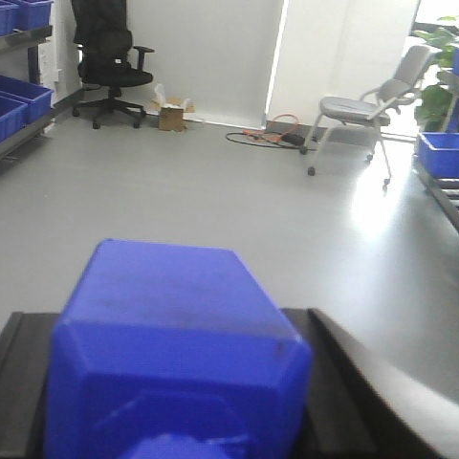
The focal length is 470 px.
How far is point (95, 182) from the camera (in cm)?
274.4
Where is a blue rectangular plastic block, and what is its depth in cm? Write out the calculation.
Position in the image: (175, 353)
Opposite edges: (50, 348), (310, 359)
Span in the image = sqrt((310 - 50)**2 + (359 - 348)**2) = 260 px
Real span ~ 4.1 cm
Depth = focal length * real span / span in the image = 470 * 4.1 / 260 = 7.4 cm
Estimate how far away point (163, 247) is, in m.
0.116
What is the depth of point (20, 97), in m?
2.831
